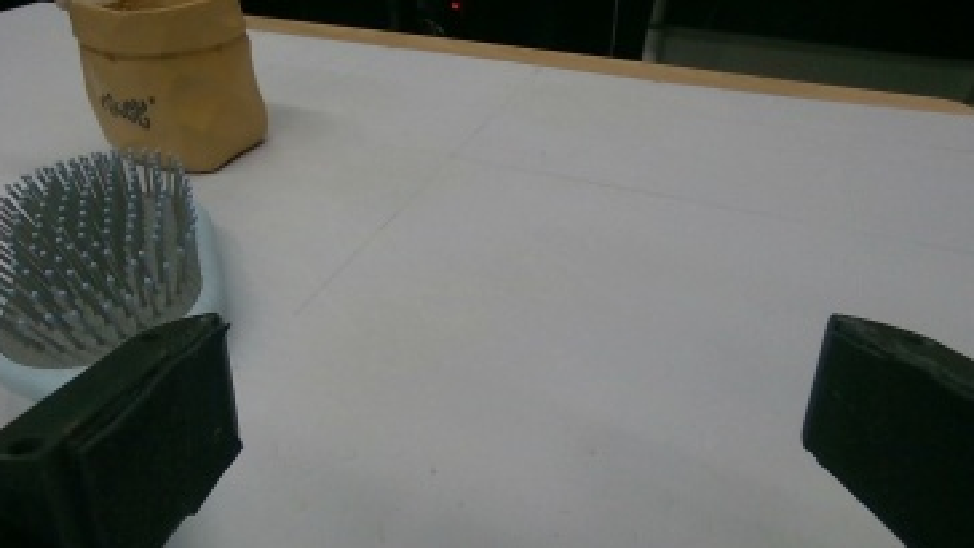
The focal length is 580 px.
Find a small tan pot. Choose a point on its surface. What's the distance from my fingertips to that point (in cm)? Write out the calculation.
Where the fingertips would meet: at (515, 351), depth ≈ 11.2 cm
Small tan pot: at (164, 44), depth ≈ 25.4 cm
Ahead = object depth - fingertip depth = 25.4 - 11.2 = 14.2 cm
Right of the fingertips ≈ -14.3 cm
Down from the fingertips ≈ -12.7 cm
Total distance = sqrt(ahead^2 + right^2 + down^2) = sqrt(14.2^2 + (-14.3)^2 + (-12.7)^2) = 23.8 cm
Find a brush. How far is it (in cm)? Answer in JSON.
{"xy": [86, 265], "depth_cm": 17.6}
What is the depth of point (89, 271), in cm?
17.5
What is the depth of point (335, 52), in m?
0.444
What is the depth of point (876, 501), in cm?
7.7
